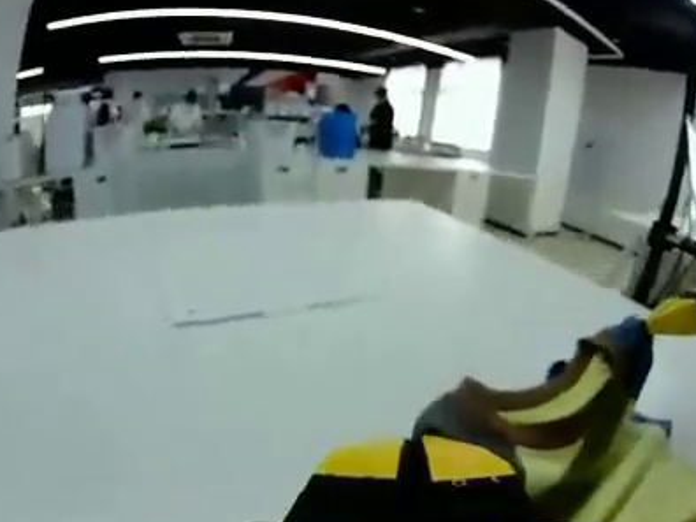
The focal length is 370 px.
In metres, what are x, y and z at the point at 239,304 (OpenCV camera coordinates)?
(-0.142, 0.055, 0.470)

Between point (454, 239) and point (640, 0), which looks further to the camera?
point (640, 0)

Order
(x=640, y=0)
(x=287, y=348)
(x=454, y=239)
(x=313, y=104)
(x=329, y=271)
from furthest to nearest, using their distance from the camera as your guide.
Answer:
(x=313, y=104)
(x=640, y=0)
(x=454, y=239)
(x=329, y=271)
(x=287, y=348)

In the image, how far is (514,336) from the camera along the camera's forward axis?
432 mm

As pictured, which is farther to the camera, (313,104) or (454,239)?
(313,104)

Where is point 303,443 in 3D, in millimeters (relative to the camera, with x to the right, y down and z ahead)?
(-40, 141, 268)

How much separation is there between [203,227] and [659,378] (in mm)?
878

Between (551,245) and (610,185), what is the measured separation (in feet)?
4.11

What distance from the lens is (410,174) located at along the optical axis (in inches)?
130.78

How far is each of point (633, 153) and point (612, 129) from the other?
0.44 meters

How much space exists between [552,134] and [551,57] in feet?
3.06

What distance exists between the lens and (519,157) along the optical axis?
392.1 centimetres

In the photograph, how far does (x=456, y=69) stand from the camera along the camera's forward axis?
5.08 metres

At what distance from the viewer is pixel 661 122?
9.826 ft

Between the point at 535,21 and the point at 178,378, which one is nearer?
the point at 178,378

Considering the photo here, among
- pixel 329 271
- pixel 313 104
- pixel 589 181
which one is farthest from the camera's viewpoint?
pixel 313 104

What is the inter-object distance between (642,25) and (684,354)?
420.5 centimetres

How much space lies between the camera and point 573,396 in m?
0.19

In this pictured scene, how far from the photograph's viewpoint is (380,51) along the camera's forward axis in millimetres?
5620

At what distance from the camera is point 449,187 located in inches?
117.06

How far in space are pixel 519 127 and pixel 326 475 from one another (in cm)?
455.9

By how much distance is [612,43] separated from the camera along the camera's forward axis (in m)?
3.07

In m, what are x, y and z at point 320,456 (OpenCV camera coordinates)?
(-0.025, 0.147, 0.256)
